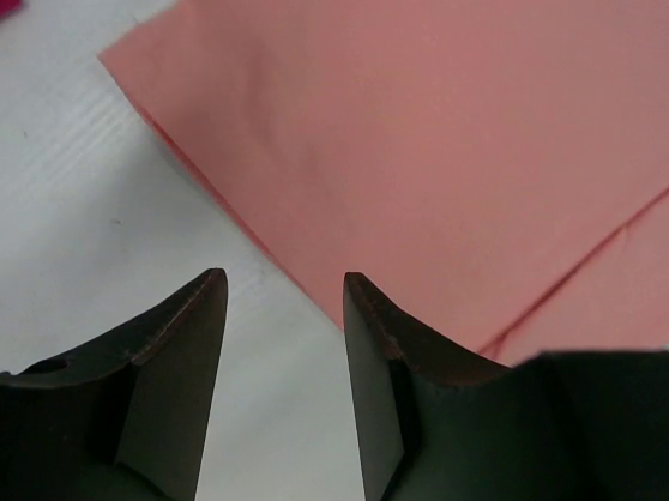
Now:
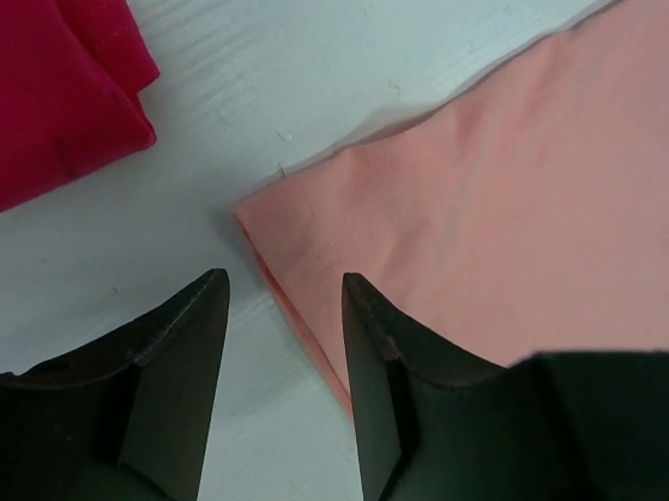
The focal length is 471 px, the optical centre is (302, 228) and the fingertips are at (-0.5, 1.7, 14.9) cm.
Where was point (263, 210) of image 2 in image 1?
[130, 60]
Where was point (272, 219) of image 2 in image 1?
[138, 65]
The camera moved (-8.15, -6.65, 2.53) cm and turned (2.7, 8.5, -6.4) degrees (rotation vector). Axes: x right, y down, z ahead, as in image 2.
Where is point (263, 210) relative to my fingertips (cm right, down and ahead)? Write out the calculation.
In image 1: (130, 60)
Lens distortion: small
With the camera's turn undone = (130, 60) rotated by (-2.7, -8.5, 6.4) degrees = (70, 52)
Parallax in x = 70 − 263 = -193 px
Pixels from centre = 70 − 302 = -232 px
Depth = (focal length × move right − pixels from centre × move ahead) ÷ parallax = (471 × (-8.15) − (-232) × 2.53) ÷ (-193) = (-3838.65 − (-586.96)) ÷ (-193) = -3251.69 ÷ (-193) = 16.8 cm
Right of the camera = (x − centre x) × depth ÷ focal length = (263 − 302) × 16.8 ÷ 471 = -1.4 cm
Down from the camera = (y − centre y) × depth ÷ focal length = (210 − 228) × 16.8 ÷ 471 = -0.6 cm
From the fingertips = (right, down, depth) − fingertips = (-1.4, -0.6, 16.8) − (-0.5, 1.7, 14.9) = (-0.9, -2.3, 1.9) cm
If I closed now, would that point be between the fingertips? no
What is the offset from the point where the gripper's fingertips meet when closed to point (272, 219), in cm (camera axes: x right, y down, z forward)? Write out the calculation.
In image 1: (138, 65)
Lens distortion: small
With the camera's turn undone = (138, 65) rotated by (-2.7, -8.5, 6.4) degrees = (78, 58)
Parallax in x = 78 − 272 = -194 px
Pixels from centre = 78 − 302 = -224 px
Depth = (focal length × move right − pixels from centre × move ahead) ÷ parallax = (471 × (-8.15) − (-224) × 2.53) ÷ (-194) = (-3838.65 − (-566.72)) ÷ (-194) = -3271.93 ÷ (-194) = 16.9 cm
Right of the camera = (x − centre x) × depth ÷ focal length = (272 − 302) × 16.9 ÷ 471 = -1.1 cm
Down from the camera = (y − centre y) × depth ÷ focal length = (219 − 228) × 16.9 ÷ 471 = -0.3 cm
From the fingertips = (right, down, depth) − fingertips = (-1.1, -0.3, 16.9) − (-0.5, 1.7, 14.9) = (-0.6, -2.0, 2.0) cm
If I closed now, would that point be between the fingertips? no
